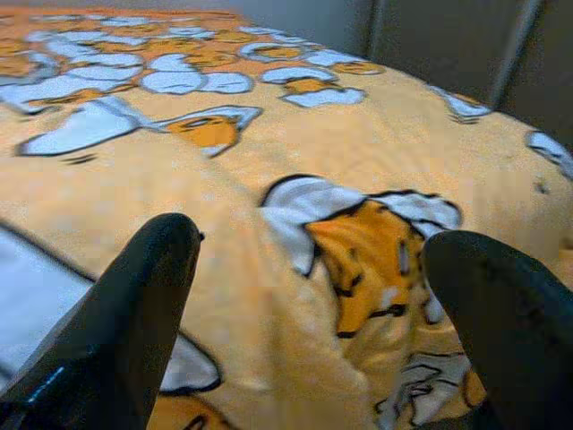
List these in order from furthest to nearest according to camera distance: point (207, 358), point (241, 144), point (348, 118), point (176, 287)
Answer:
point (348, 118)
point (241, 144)
point (207, 358)
point (176, 287)

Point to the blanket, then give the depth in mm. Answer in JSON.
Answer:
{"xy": [359, 161], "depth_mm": 418}

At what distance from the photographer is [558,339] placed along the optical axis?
6.2 centimetres

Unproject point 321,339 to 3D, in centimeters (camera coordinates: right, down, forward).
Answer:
(2.7, 9.6, 27.1)

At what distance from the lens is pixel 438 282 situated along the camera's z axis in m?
0.099

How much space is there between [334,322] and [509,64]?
3.959ft

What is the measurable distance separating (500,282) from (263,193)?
0.894 ft

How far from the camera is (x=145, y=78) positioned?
0.625 metres

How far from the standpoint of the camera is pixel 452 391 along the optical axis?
0.493 metres

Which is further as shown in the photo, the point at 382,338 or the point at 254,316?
the point at 382,338

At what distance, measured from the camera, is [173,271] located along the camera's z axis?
85 mm

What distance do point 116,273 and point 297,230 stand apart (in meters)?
0.245

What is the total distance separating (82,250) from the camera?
0.253 m

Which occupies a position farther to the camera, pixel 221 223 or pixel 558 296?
pixel 221 223

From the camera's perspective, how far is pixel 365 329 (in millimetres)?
314

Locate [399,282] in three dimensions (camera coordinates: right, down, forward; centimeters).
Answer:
(10.3, 6.5, 33.0)

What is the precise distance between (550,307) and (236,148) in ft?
1.224

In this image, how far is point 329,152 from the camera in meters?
0.426
